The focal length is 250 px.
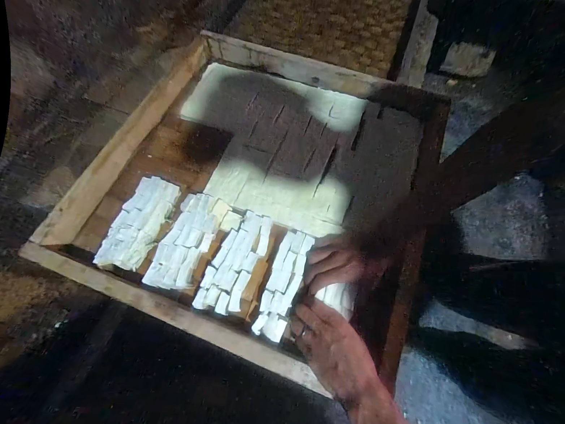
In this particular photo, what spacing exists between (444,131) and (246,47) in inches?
19.33

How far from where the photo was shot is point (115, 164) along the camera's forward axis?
491mm

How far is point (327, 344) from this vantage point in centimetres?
33.0

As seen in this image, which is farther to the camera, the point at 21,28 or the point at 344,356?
the point at 21,28

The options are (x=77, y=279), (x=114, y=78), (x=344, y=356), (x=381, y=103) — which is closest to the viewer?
(x=344, y=356)

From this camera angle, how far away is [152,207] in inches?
17.98

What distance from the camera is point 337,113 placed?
55.5 cm

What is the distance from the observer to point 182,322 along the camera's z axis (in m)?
0.360

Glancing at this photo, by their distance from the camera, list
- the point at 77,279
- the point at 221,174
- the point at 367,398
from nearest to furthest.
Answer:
the point at 367,398 < the point at 77,279 < the point at 221,174

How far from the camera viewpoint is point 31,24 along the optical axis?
614mm

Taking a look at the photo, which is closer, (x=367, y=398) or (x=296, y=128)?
(x=367, y=398)

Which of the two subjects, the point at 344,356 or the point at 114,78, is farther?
the point at 114,78

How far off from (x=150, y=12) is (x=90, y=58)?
0.802ft

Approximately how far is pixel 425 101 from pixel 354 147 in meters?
0.183

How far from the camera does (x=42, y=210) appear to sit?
1.880 ft

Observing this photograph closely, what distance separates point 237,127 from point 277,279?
33.6 cm

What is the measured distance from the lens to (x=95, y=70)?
71.6cm

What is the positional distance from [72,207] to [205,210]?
233 mm

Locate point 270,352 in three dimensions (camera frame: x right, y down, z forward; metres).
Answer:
(-0.018, 0.200, 0.351)

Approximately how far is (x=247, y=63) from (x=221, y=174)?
1.114 ft

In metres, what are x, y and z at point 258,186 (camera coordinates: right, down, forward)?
(-0.048, -0.049, 0.481)

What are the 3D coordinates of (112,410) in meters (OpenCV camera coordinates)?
(-0.286, 0.333, 0.414)

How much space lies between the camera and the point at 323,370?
32.0 cm
